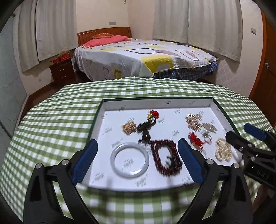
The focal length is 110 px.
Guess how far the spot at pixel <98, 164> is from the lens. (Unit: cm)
About 16.8 centimetres from the camera.
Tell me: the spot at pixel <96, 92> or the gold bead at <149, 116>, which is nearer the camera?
the gold bead at <149, 116>
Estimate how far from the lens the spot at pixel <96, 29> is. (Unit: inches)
It's about 66.7 inches away.
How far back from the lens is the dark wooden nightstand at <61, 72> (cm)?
Somewhere near 147.2 centimetres.
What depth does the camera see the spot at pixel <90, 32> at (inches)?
I'd say 64.2 inches.
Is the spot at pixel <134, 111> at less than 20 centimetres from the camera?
No.
